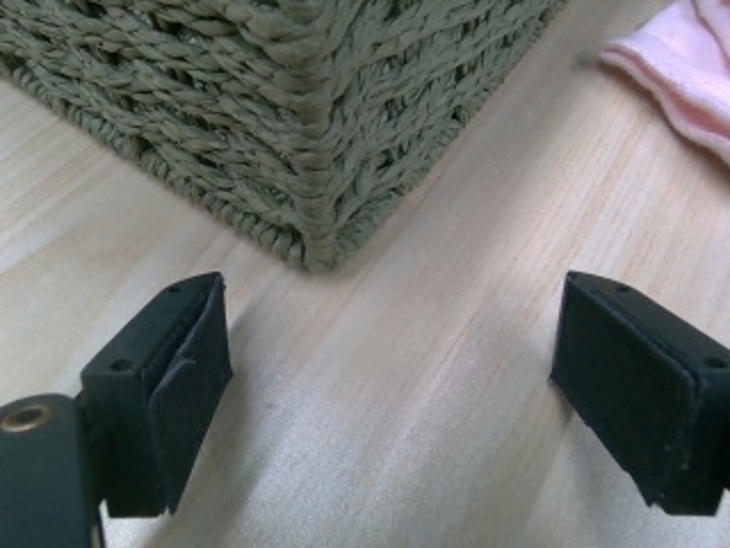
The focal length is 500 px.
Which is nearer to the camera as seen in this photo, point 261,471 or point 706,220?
point 261,471

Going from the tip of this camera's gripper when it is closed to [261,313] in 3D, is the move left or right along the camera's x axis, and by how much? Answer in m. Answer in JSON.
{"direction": "left", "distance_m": 0.029}

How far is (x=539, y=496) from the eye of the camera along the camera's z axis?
0.097 metres

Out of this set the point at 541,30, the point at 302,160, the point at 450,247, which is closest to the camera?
the point at 302,160

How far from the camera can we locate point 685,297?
0.387 feet

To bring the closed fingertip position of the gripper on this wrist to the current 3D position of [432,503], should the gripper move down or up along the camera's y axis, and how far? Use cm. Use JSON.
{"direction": "down", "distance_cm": 3.6}

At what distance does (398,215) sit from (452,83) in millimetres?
35

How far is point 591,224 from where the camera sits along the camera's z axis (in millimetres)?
127

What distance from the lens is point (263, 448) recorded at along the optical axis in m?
0.098

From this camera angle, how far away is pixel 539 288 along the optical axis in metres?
0.118

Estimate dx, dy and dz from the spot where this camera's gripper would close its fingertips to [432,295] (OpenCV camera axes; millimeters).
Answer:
(11, -2, 3)

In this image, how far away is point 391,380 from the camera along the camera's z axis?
0.106m

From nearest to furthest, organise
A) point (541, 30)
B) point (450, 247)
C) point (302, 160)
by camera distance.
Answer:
point (302, 160)
point (450, 247)
point (541, 30)

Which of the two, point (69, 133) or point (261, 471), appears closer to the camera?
point (261, 471)

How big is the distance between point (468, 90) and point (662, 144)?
0.059m

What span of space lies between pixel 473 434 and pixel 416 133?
7.0cm

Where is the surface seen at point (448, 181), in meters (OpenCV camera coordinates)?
(0.022, -0.025, 0.133)

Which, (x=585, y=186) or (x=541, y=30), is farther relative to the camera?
(x=541, y=30)

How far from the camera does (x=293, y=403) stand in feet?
0.339

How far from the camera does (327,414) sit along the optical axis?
102mm

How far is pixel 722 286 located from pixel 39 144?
18.2 centimetres

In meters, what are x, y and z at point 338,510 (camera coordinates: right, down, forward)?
(-0.005, 0.045, 0.093)

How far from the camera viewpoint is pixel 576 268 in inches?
4.80

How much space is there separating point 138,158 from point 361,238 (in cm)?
6.5

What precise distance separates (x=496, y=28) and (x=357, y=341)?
8.9 centimetres

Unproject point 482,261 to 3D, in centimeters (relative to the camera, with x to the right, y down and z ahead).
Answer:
(2.8, -0.3, 12.2)

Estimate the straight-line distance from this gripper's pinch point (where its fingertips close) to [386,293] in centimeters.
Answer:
0.4
